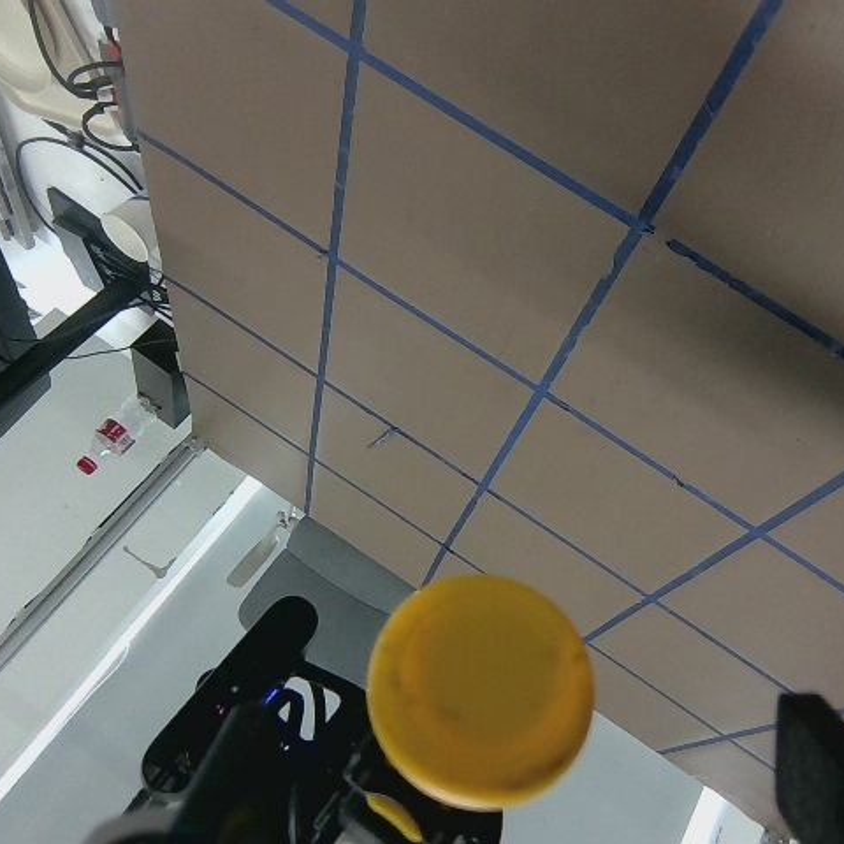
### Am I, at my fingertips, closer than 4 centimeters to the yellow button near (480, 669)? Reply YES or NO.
NO.

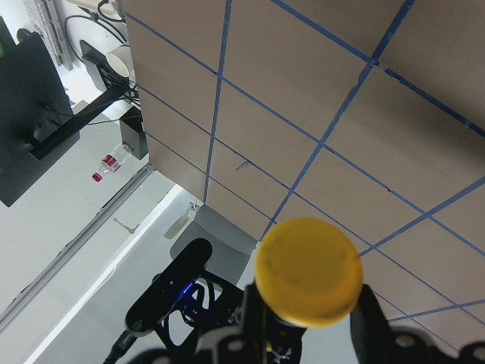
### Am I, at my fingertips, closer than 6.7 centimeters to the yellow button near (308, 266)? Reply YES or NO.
YES.

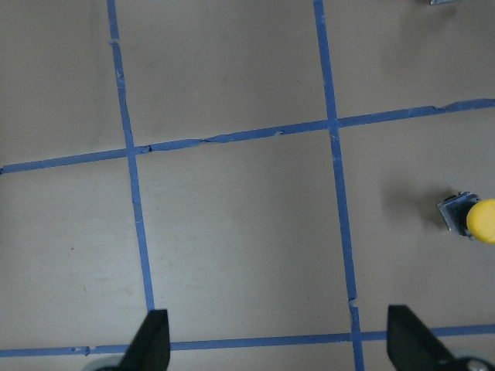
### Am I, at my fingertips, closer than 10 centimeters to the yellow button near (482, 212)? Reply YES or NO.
NO.

